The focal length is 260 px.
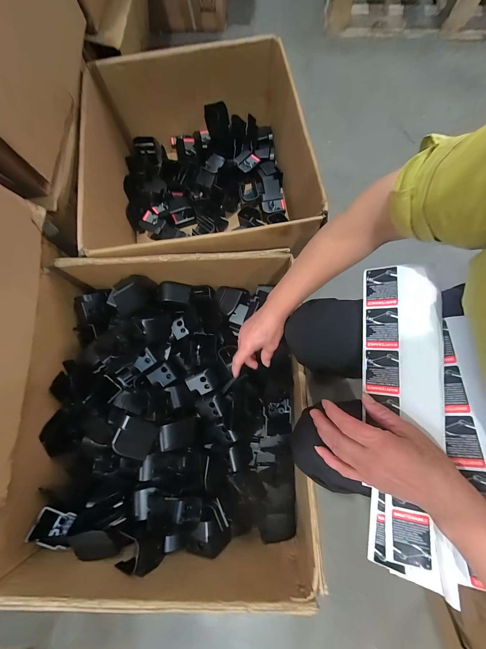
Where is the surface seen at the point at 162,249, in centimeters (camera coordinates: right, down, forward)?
(-17.2, -16.0, 54.9)

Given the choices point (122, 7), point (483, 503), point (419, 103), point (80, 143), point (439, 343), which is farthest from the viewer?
point (419, 103)

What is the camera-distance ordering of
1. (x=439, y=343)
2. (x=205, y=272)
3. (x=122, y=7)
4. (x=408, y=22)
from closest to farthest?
(x=439, y=343)
(x=205, y=272)
(x=122, y=7)
(x=408, y=22)

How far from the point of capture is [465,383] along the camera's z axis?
0.910 feet

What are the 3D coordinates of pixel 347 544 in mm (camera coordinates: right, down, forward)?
(283, 593, 693)

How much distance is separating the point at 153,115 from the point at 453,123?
1.176 metres

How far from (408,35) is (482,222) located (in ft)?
5.072

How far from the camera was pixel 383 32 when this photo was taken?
111.2cm

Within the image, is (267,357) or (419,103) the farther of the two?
(419,103)

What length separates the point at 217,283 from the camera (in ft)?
2.130

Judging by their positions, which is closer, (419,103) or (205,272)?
(205,272)

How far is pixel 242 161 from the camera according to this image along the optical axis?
86.1 centimetres

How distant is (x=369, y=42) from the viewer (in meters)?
1.097

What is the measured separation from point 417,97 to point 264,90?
644 millimetres

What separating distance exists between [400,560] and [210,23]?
71.41 inches

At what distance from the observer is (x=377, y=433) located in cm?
25.2

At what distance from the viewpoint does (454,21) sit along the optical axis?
3.523 feet

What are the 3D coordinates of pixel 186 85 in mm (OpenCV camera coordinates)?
(-167, -707, 760)

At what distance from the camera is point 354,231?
30.4 centimetres

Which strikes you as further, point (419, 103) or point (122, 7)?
point (419, 103)

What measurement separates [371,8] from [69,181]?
4.811 ft

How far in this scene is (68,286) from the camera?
23.72 inches

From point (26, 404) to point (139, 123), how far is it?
0.900 metres
